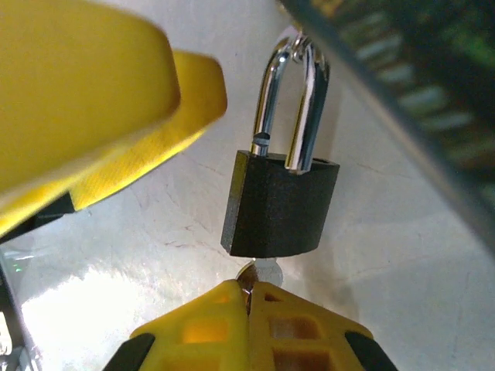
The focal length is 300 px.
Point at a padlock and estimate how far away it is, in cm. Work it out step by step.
Position in the image: (281, 193)
Edges: (267, 257), (312, 43)
Size in the image = √((312 − 267)² + (257 − 43)²) = 219 px
Actual size ≈ 6.0 cm
Distance = focal length × actual size ÷ size in the image = 300 × 6.0 ÷ 219 = 8.2 cm
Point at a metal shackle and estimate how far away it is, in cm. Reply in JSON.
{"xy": [295, 45], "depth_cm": 8.4}
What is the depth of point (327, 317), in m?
0.07
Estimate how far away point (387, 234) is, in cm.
9.0
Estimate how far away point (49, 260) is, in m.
0.26
